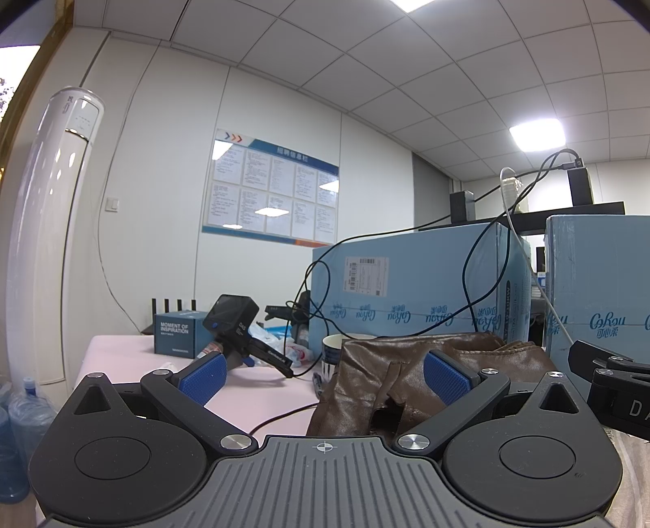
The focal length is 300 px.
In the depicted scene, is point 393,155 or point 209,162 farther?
point 393,155

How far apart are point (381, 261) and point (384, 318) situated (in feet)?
0.349

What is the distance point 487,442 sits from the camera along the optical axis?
5.5cm

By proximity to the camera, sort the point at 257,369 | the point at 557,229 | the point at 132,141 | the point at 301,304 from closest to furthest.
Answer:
1. the point at 557,229
2. the point at 257,369
3. the point at 301,304
4. the point at 132,141

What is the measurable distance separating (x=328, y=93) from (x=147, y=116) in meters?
1.550

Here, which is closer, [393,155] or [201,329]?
[201,329]

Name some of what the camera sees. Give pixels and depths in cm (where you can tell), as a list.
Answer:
- small blue box (179, 333): 61.7 cm
- handle (240, 329): 47.7 cm
- mug (333, 353)
- pink table (118, 353): 53.8 cm
- brown leather garment (410, 378)

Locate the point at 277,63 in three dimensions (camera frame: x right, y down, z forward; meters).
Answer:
(-0.381, -1.697, 1.922)

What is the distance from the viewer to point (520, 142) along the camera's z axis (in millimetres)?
2593

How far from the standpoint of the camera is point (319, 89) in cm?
228.5

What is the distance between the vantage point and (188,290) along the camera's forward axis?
71.62 inches

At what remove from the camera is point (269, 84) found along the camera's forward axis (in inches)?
83.99

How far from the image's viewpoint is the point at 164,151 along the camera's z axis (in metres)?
1.675

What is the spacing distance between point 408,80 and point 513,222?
2272mm

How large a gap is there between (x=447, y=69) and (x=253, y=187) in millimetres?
1792

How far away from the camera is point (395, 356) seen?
1.073 ft

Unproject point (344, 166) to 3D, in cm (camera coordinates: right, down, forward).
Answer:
(16.6, -104.7, 265.8)

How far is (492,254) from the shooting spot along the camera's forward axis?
376 millimetres
